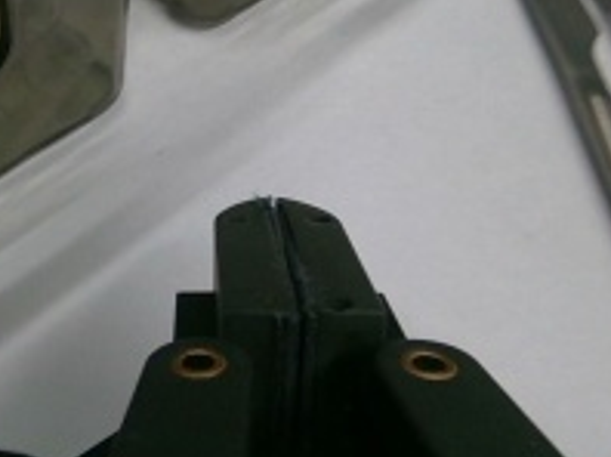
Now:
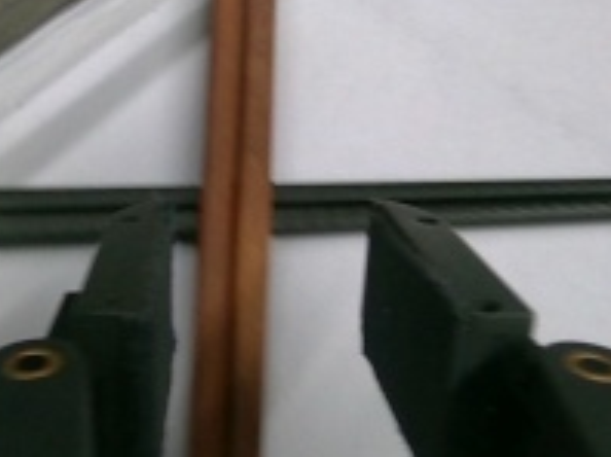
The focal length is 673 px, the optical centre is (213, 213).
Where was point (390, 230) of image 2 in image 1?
on the gripper
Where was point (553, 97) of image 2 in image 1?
hidden
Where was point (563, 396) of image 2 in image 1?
on the gripper
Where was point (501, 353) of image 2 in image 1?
on the gripper
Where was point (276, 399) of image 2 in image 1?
out of view
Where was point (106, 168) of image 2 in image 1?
out of view
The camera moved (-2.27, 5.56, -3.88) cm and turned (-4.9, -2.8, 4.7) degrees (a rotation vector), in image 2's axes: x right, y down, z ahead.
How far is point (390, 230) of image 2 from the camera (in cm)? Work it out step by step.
Same point in image 1: it moves with the camera, so can't triangulate
Depth ≈ 9.1 cm
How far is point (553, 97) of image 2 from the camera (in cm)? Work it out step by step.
Same point in image 1: hidden, so can't triangulate
Depth ≈ 17.6 cm
